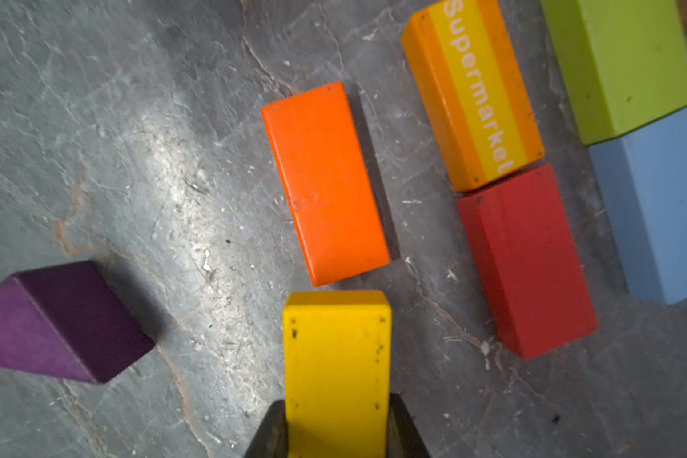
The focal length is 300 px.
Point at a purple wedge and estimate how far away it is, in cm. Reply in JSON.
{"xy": [41, 322], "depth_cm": 9.3}
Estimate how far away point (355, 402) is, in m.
0.083
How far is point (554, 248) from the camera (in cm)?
10.5
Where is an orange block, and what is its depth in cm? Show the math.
Location: (324, 183)
Edge pixels: (287, 196), (367, 172)
Span in pixels = √((367 - 287)² + (196 - 172)²) = 84 px
Physical span ≈ 2.8 cm
Distance = focal length × physical span / span in pixels = 300 × 2.8 / 84 = 10.0 cm
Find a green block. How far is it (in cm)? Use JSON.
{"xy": [618, 68], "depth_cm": 9.9}
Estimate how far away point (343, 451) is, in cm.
8.6
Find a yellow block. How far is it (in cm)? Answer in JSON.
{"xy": [337, 358], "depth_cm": 8.1}
